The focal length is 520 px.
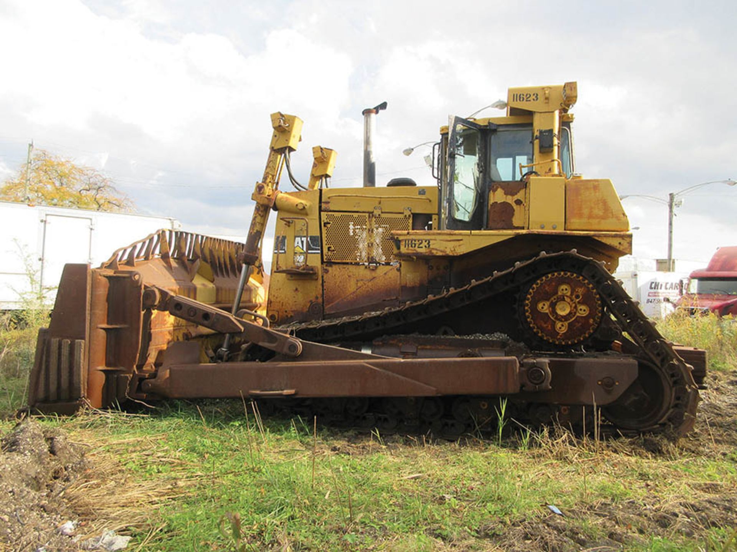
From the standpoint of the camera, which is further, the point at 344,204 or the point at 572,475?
the point at 344,204

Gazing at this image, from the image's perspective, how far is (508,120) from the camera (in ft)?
18.5

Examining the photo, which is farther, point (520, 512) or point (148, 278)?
point (148, 278)

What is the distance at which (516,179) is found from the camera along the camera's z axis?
18.0ft

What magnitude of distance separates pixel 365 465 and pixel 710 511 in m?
2.24

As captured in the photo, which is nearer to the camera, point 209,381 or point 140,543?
point 140,543

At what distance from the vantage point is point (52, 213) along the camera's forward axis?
14.4 m

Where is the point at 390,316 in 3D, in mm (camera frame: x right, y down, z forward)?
(220, 405, 5215)

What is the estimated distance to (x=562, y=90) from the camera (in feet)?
17.7

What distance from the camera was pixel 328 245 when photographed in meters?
6.13

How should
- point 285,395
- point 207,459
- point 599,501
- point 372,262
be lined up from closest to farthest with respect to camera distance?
point 599,501
point 207,459
point 285,395
point 372,262

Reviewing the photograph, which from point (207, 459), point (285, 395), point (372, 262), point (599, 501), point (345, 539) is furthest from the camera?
point (372, 262)

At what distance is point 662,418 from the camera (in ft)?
15.1

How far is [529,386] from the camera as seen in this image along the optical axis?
4559mm

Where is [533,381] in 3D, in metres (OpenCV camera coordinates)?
(1.44, 0.92, 4.57)

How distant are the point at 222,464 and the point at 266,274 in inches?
189

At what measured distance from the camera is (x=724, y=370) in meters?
8.10

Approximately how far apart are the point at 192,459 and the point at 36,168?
34317mm

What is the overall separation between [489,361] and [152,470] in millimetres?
2839

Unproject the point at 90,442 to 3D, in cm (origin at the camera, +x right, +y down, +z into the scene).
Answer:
(-231, 138, 432)

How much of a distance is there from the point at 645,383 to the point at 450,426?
184 cm

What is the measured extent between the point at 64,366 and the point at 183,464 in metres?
1.87

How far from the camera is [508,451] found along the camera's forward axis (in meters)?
4.36
